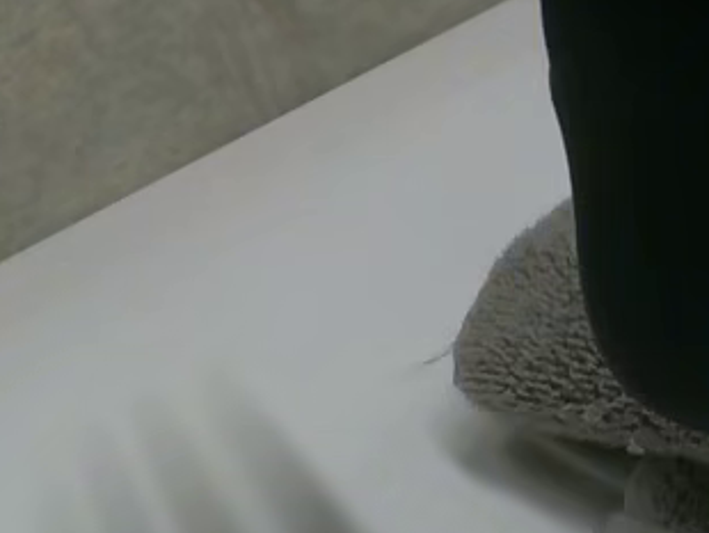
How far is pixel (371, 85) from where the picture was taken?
73.7 cm.
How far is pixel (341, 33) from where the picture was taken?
77.7 cm.
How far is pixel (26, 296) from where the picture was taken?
56.8 cm.
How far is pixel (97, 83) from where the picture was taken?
67.1 cm.
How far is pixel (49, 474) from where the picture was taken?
37.8 cm.
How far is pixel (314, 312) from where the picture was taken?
42.5 cm.
